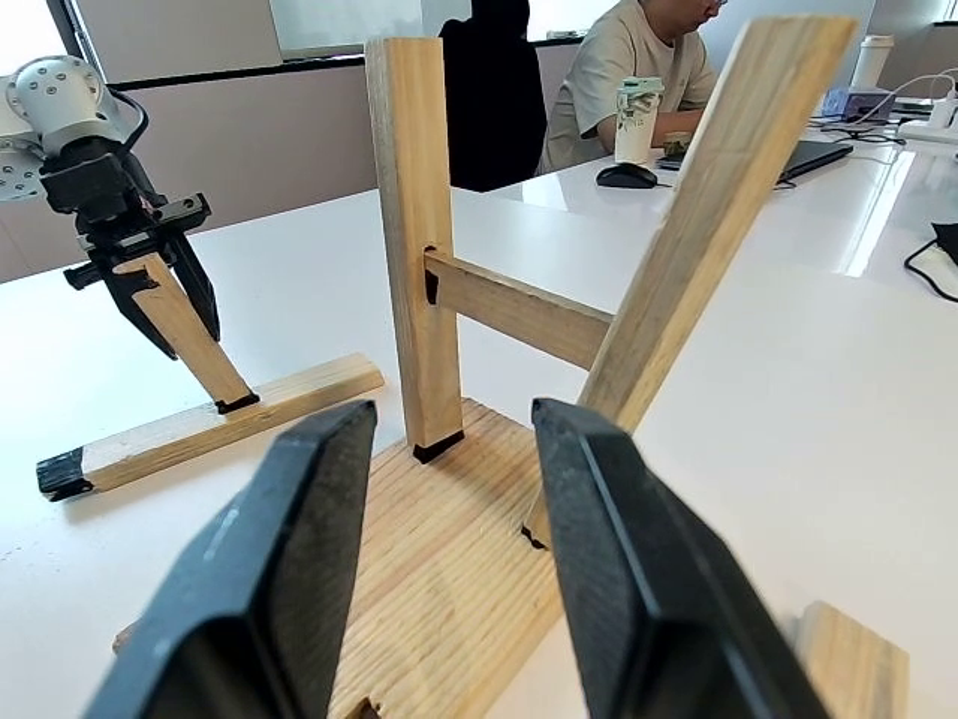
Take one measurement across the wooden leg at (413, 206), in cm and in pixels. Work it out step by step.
Real span ≈ 20.4 cm
Edge pixels: (403, 40), (429, 457)
Span in the image = √((429 − 403)² + (457 − 40)²) = 418 px
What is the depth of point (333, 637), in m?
0.073
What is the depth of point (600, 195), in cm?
78.9
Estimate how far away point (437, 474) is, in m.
0.262
